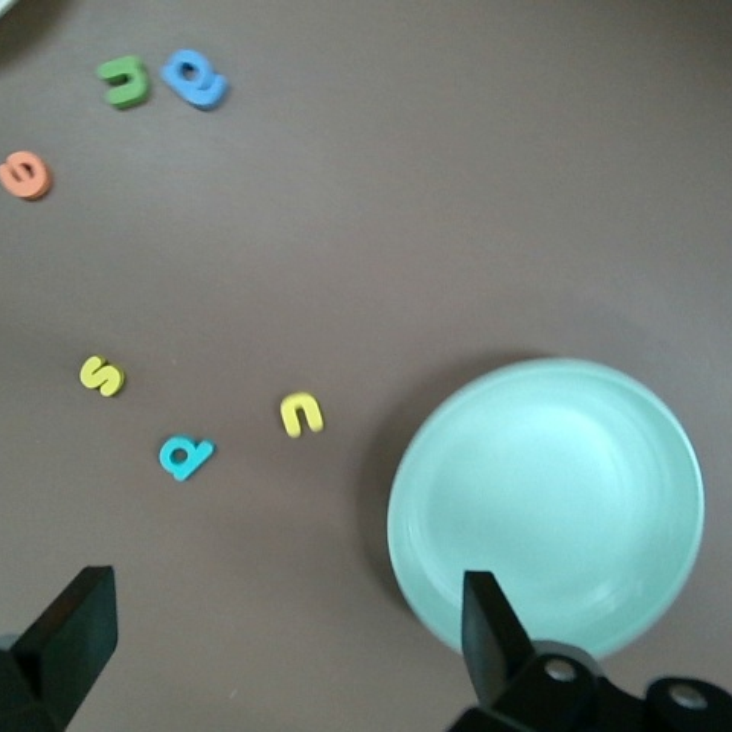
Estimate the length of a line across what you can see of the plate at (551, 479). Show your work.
Physical size ≈ 19.5 cm
Edge pixels: (391, 498), (704, 512)
Apparent size = √((704 - 391)² + (512 - 498)²) = 313 px
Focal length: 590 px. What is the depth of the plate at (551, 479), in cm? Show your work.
Distance from the camera = focal length · physical size / apparent size = 590 · 19.5 / 313 = 36.8 cm
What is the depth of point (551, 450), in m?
0.379
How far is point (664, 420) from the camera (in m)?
0.357
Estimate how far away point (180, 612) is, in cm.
39.4
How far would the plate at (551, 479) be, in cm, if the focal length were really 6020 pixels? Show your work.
Distance from the camera = focal length · physical size / apparent size = 6020 · 19.5 / 313 = 375.0 cm
